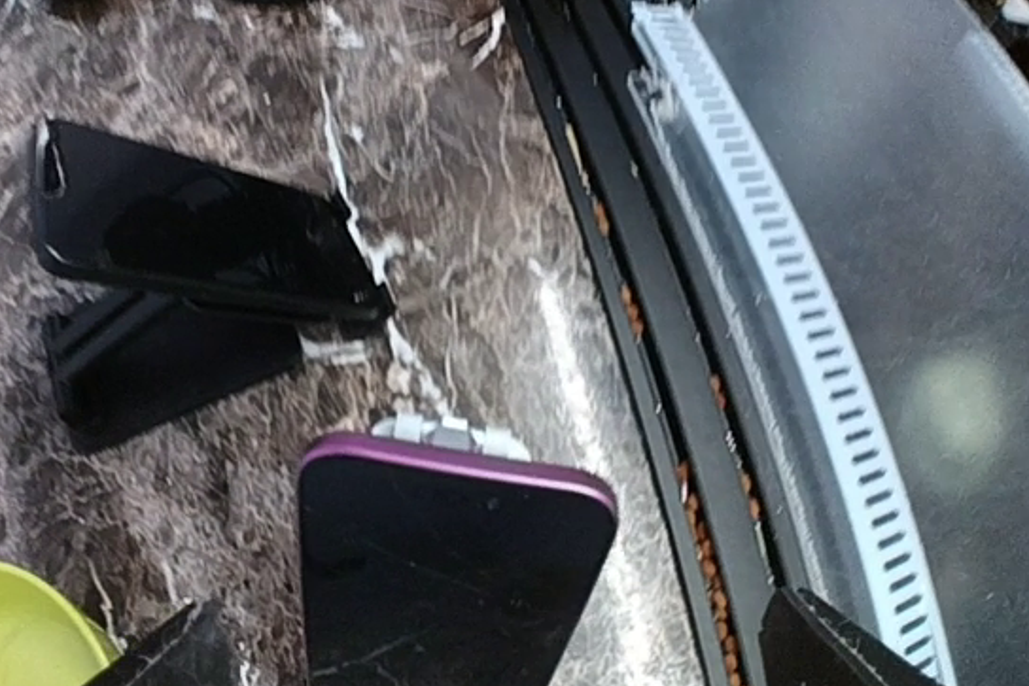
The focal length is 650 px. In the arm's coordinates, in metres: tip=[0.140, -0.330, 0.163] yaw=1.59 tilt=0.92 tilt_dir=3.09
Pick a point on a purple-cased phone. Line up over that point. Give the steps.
Purple-cased phone: at (449, 598)
Going straight down, the gripper lands at: (477, 633)
Error right in the image ≈ -0.008 m
Error up in the image ≈ 0.008 m
Image right, in the arm's axes = (cos(yaw), sin(yaw)) = (cos(1.59), sin(1.59)) = (-0.019, 1.000)
Image up, in the arm's axes = (-sin(yaw), cos(yaw)) = (-1.000, -0.019)
Move = error right × image right + error up × image up = -0.008 × (-0.019, 1.000) + 0.008 × (-1.000, -0.019) = (-0.008, -0.008) m
Target = tip + move = (0.140, -0.330) + (-0.008, -0.008) = (0.132, -0.338) m
Distance to move = √((-0.008)² + (-0.008)²) = 0.011 m
Lined up to begin with (within 0.02 m)? 0.011 < 0.02, so yes
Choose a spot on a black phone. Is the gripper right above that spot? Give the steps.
Black phone: at (201, 229)
Going straight down, the gripper lands at: (477, 633)
Error right in the image ≈ -0.096 m
Error up in the image ≈ 0.125 m
Image right, in the arm's axes = (cos(yaw), sin(yaw)) = (cos(1.59), sin(1.59)) = (-0.019, 1.000)
Image up, in the arm's axes = (-sin(yaw), cos(yaw)) = (-1.000, -0.019)
Move = error right × image right + error up × image up = -0.096 × (-0.019, 1.000) + 0.125 × (-1.000, -0.019) = (-0.123, -0.098) m
Target = tip + move = (0.140, -0.330) + (-0.123, -0.098) = (0.017, -0.428) m
Distance to move = √((-0.123)² + (-0.098)²) = 0.157 m
Lined up (within 0.02 m)? 0.157 ≥ 0.02, so no
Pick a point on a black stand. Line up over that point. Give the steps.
Black stand: at (146, 363)
Going straight down, the gripper lands at: (477, 633)
Error right in the image ≈ -0.140 m
Error up in the image ≈ 0.101 m
Image right, in the arm's axes = (cos(yaw), sin(yaw)) = (cos(1.59), sin(1.59)) = (-0.019, 1.000)
Image up, in the arm's axes = (-sin(yaw), cos(yaw)) = (-1.000, -0.019)
Move = error right × image right + error up × image up = -0.140 × (-0.019, 1.000) + 0.101 × (-1.000, -0.019) = (-0.098, -0.142) m
Target = tip + move = (0.140, -0.330) + (-0.098, -0.142) = (0.042, -0.472) m
Distance to move = √((-0.098)² + (-0.142)²) = 0.173 m
Lined up to begin with (within 0.02 m)? 0.173 ≥ 0.02, so no
